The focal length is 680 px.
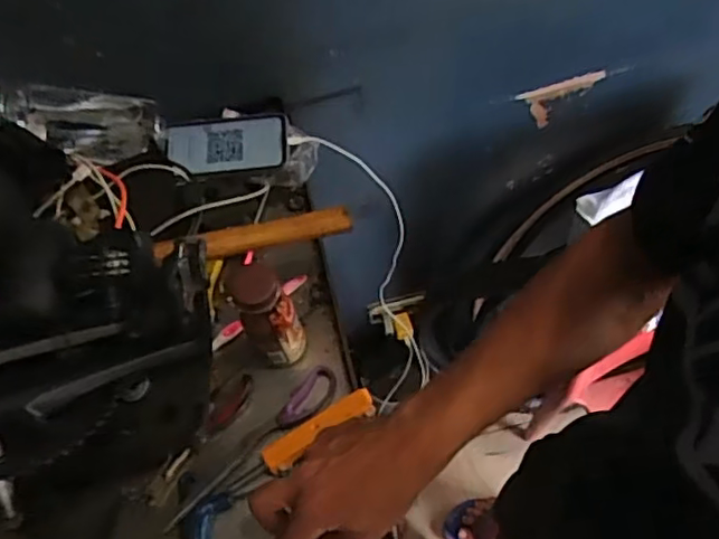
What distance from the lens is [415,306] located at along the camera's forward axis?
1.317 meters

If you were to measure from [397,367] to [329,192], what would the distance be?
50.6 cm

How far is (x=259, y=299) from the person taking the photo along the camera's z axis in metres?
0.572

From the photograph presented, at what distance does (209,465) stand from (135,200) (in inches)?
11.74

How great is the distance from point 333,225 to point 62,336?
0.257 m

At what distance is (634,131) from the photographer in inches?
41.17

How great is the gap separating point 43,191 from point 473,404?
0.536 meters

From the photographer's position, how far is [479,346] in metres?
0.498

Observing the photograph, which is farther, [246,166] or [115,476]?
[246,166]

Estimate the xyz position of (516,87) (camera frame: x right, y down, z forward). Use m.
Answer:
(0.218, -0.253, 0.928)

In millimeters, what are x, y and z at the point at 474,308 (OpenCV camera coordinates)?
(208, 70, 1206)

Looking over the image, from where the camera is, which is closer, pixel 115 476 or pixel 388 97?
pixel 115 476

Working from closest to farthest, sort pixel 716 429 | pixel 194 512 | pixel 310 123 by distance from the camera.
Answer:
pixel 716 429 < pixel 194 512 < pixel 310 123

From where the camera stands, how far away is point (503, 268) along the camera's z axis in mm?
1089

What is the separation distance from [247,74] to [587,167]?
574 millimetres

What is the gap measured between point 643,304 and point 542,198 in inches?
27.30

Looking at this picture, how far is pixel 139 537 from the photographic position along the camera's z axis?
2.012 ft

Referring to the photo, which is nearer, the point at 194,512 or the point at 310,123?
the point at 194,512

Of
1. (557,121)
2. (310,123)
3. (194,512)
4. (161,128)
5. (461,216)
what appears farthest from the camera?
(461,216)

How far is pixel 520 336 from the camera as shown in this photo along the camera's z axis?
48.4 cm

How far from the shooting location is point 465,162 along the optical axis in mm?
1022

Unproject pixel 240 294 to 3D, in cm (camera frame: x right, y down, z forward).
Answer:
(-10.0, 2.1, 58.0)

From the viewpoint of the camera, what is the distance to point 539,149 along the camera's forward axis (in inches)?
40.88
